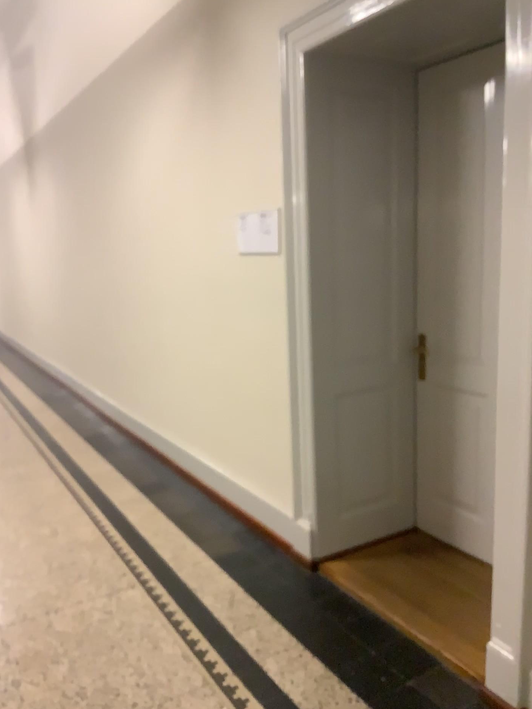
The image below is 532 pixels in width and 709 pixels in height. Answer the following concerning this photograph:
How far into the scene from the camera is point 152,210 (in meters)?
4.47

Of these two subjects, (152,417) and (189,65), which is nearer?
(189,65)

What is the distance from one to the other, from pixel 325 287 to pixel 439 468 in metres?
1.10

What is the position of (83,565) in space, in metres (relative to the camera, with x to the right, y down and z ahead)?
(-0.91, 1.06, 3.10)

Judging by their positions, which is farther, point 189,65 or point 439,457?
point 189,65

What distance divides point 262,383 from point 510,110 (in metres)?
1.88

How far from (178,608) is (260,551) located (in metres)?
0.59

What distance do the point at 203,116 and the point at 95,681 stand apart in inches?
114

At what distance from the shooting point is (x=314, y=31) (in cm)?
249

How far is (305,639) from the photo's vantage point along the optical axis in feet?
8.05

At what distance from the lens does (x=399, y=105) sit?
9.56 ft

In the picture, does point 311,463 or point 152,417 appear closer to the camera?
point 311,463

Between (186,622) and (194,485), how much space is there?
1.54 metres

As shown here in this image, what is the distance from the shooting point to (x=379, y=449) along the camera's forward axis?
3128 millimetres

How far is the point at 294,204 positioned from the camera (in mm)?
2804

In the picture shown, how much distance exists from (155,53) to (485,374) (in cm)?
301

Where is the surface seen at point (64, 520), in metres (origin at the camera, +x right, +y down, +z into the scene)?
(-1.19, 0.98, 3.64)

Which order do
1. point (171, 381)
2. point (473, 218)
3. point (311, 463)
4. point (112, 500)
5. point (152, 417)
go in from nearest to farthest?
point (473, 218)
point (311, 463)
point (112, 500)
point (171, 381)
point (152, 417)

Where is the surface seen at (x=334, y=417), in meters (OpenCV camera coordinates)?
(0.32, 0.30, 2.91)

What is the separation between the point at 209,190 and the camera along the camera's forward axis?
142 inches

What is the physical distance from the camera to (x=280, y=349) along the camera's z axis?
307 cm

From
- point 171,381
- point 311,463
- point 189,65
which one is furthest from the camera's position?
point 171,381

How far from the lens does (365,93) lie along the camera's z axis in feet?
9.15
